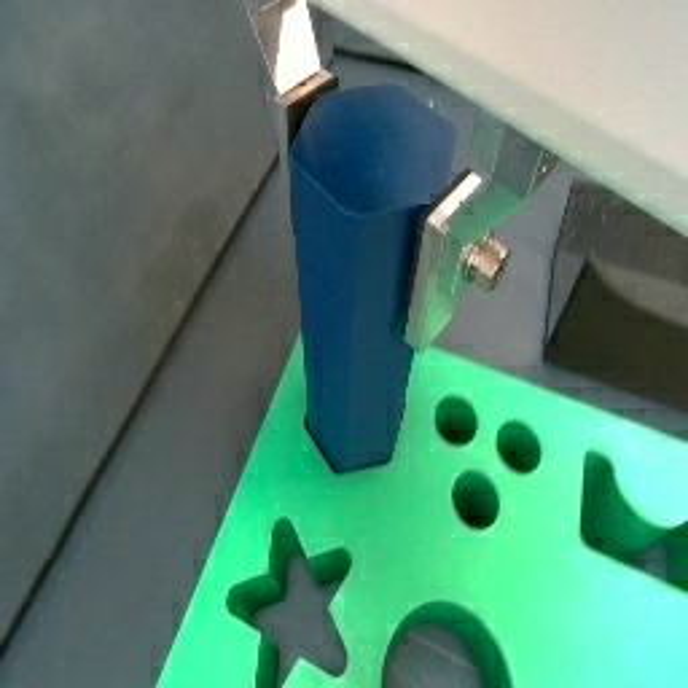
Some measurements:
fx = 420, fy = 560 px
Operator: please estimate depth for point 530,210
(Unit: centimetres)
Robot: approx. 34.6 cm
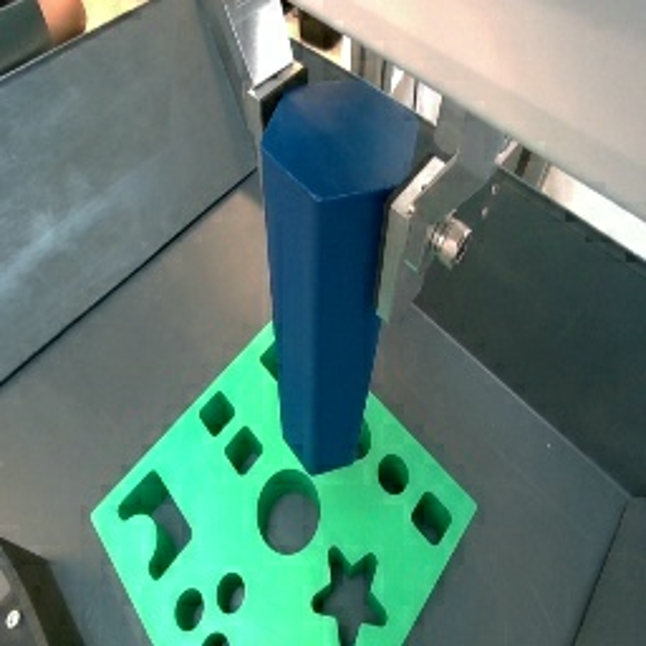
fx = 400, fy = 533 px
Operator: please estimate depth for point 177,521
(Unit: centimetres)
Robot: approx. 36.4 cm
